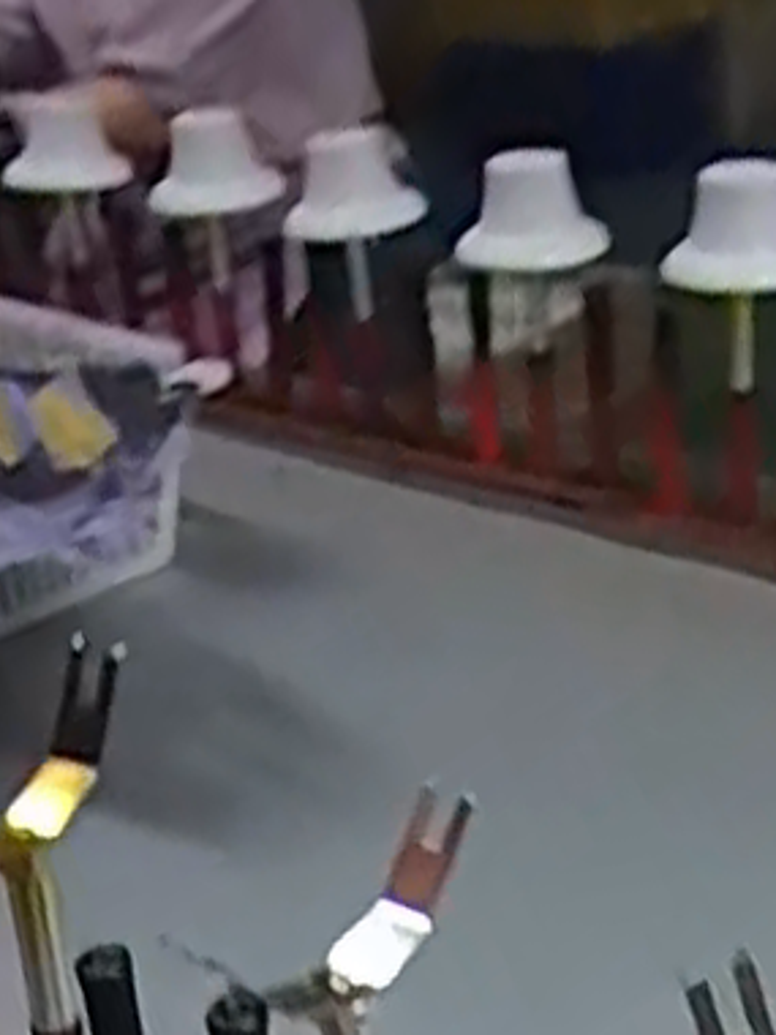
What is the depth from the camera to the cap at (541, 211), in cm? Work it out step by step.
Opposite edges: (455, 244), (611, 244)
Actual span across the view ≈ 10.8 cm
Span in pixels = 611 − 455 = 156 px
Focal length ≈ 1860 px
Distance = focal length × actual span ÷ span in pixels = 1860 × 10.8 ÷ 156 = 128.8 cm
